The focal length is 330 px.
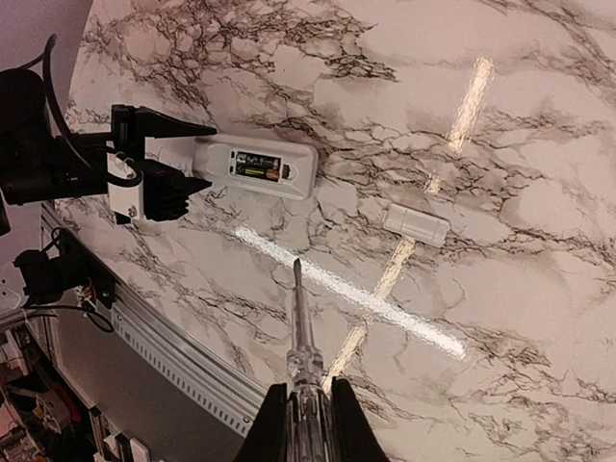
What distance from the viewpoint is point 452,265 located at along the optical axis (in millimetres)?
271

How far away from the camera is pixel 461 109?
0.793 ft

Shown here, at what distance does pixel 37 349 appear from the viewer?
3.305ft

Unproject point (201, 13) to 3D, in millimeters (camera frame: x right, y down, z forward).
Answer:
(-117, -255, 326)

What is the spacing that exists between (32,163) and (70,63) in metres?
0.449

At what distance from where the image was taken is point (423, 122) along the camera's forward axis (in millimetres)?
258

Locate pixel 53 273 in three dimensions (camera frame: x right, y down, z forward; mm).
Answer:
(-407, 74, 440)

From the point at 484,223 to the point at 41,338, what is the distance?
115.9 cm

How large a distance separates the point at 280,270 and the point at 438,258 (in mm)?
160

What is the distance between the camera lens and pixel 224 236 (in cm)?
36.8

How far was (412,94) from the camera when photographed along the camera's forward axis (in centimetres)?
25.7

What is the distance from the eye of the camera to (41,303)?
1.355 feet

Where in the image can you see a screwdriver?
(300, 322)

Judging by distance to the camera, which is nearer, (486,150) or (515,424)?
(486,150)

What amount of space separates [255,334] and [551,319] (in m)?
0.320

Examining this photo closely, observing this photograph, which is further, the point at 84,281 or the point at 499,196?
the point at 84,281

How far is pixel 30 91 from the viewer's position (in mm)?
154

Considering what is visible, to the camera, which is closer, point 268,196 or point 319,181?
point 319,181
